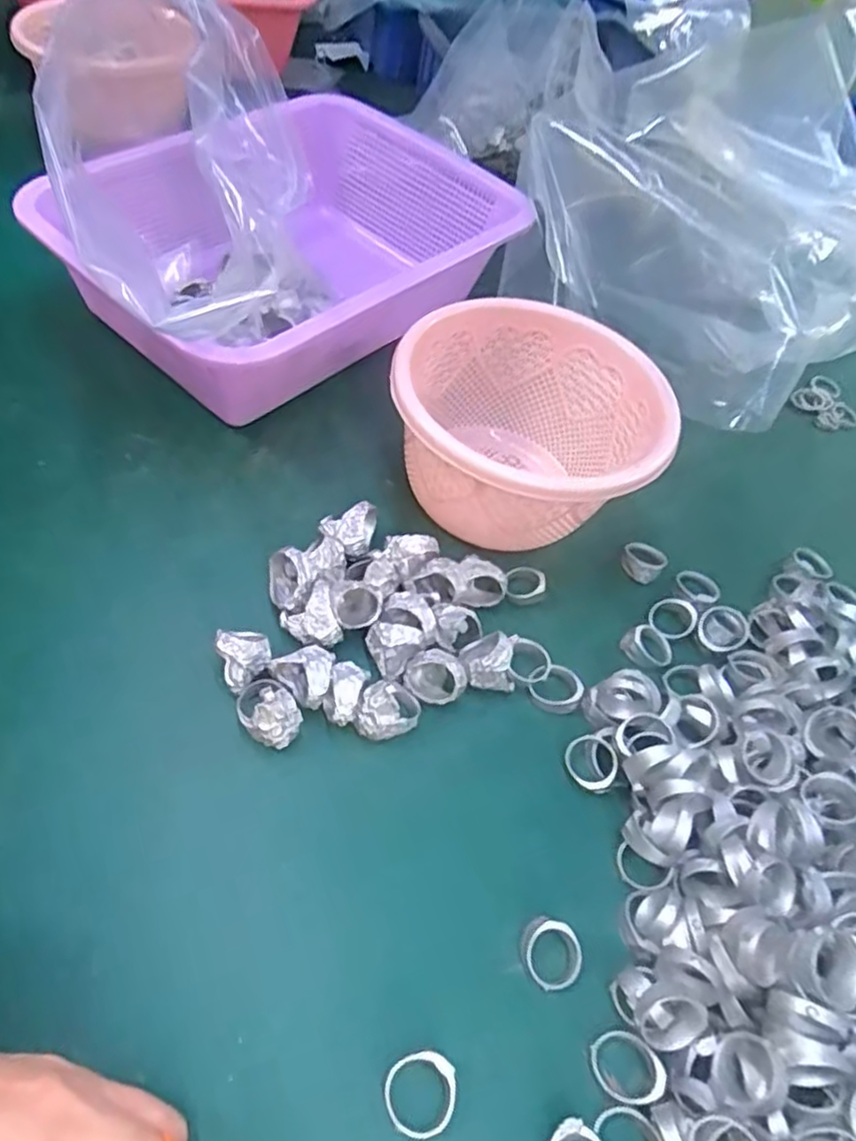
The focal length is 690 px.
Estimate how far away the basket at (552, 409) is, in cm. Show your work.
Edge pixels: (398, 413), (681, 413)
True span ≈ 16.3 cm
Apparent span = 681 - 398 = 283 px
Depth = focal length × true span / apparent span = 690 × 16.3 / 283 = 39.7 cm
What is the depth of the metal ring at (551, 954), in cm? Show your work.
Edge pixels: (550, 918), (550, 993)
True span ≈ 3.1 cm
Apparent span = 993 - 918 = 75 px
Depth = focal length × true span / apparent span = 690 × 3.1 / 75 = 28.5 cm
